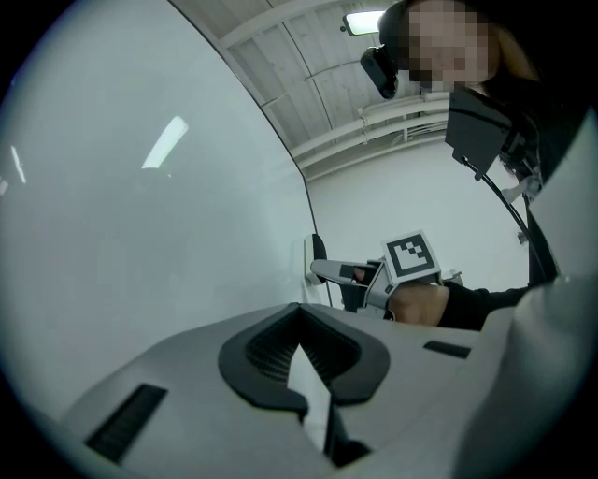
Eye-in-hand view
- i need the depth for the point at <392, 199>
[feet] Roughly is fine. Write numbers in words.
- Four feet.
- How far away does the point at <304, 164> sit from the point where this was shot? [feet] Roughly is fine. Write numbers in words.
- Five feet.
- Could you estimate how far the point at <322, 191> is from the camera? [feet] Roughly is fine. Write numbers in words.
- Five feet.
- Estimate depth: the point at <337, 221>. [feet] Roughly is fine. Write numbers in words.
- Five feet.
